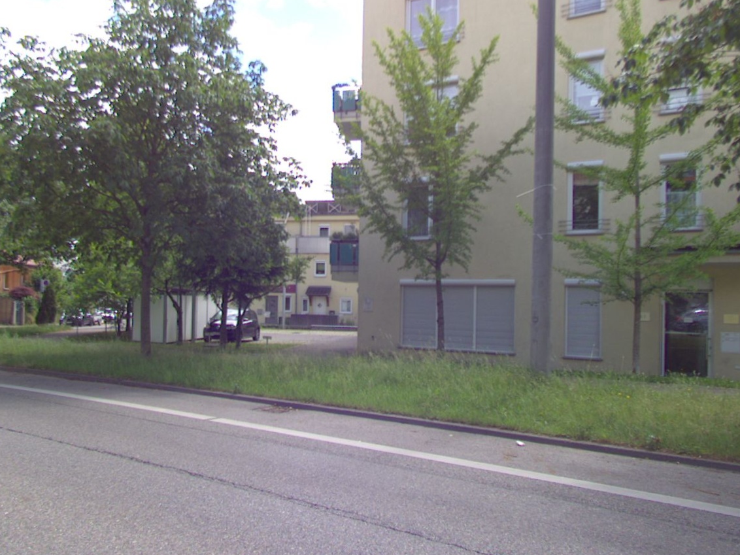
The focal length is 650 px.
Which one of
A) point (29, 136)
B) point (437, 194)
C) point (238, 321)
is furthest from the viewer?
point (238, 321)

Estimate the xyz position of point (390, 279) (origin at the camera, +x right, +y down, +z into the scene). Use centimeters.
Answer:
(59, 6, 2056)

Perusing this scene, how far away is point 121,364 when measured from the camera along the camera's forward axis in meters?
13.6

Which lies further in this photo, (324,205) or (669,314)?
(324,205)

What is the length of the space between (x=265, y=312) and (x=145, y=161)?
126 feet

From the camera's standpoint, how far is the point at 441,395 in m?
9.83

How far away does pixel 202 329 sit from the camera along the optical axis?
95.8 feet

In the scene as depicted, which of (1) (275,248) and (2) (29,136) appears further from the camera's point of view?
(1) (275,248)

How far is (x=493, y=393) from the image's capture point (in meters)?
9.34

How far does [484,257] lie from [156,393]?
10.9 metres

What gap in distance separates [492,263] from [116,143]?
1110 cm

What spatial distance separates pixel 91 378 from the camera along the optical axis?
12.8 meters

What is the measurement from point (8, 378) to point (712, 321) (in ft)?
53.7

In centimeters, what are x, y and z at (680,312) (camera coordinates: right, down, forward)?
(766, 84, 1702)

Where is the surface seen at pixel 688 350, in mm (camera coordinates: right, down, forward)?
(9667, 2166, 20965)

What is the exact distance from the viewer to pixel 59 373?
13523mm

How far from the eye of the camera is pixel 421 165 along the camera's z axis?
57.0 feet

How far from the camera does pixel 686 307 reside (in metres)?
17.0

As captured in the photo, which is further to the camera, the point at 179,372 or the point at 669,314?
the point at 669,314

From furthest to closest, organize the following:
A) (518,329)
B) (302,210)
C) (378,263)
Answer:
(378,263) → (518,329) → (302,210)

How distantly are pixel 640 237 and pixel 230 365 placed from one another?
350 inches

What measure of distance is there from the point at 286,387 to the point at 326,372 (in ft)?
4.11

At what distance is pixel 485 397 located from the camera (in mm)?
9283
